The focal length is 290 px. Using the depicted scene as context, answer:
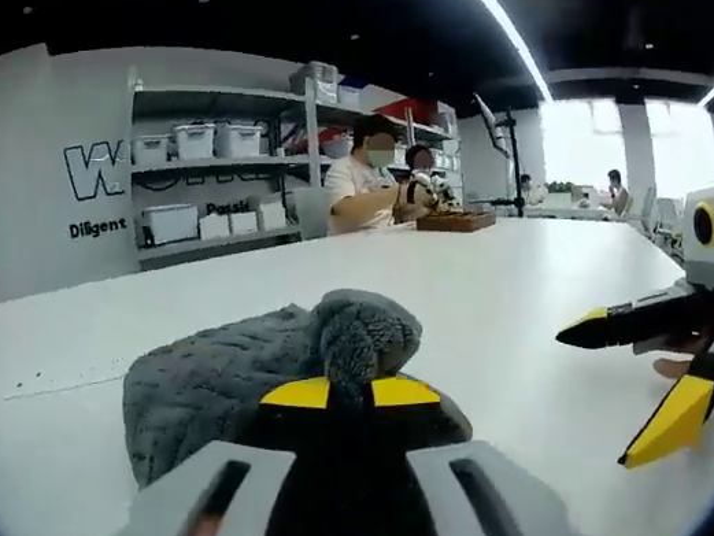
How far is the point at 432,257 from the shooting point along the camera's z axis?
66.3cm

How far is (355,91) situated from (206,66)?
1602 millimetres

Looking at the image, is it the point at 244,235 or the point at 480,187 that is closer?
the point at 244,235

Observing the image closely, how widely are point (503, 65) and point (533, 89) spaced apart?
1.393 metres

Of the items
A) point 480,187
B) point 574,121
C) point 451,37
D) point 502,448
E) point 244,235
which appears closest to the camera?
point 502,448

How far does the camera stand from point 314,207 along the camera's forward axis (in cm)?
154.2

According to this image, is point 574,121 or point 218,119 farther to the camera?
point 574,121

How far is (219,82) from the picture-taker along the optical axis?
215.6 centimetres

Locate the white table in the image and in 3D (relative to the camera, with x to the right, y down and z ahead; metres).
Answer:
(520, 289), at (0.250, 0.037, 0.394)

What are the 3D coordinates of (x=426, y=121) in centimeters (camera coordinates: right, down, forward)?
(128.1, -260.7, 462.9)

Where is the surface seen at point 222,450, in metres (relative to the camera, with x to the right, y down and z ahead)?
(-0.037, 0.053, 0.064)

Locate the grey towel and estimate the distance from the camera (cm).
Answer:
(232, 377), 13.3 cm

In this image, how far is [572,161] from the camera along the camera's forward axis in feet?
13.584

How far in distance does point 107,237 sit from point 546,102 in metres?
7.007

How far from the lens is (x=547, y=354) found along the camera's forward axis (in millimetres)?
221

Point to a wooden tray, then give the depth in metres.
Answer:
(455, 221), 1.054 metres

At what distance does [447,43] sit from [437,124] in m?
1.824

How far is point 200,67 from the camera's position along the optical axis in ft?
6.463

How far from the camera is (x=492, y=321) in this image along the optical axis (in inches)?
12.12

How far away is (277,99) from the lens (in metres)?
2.083
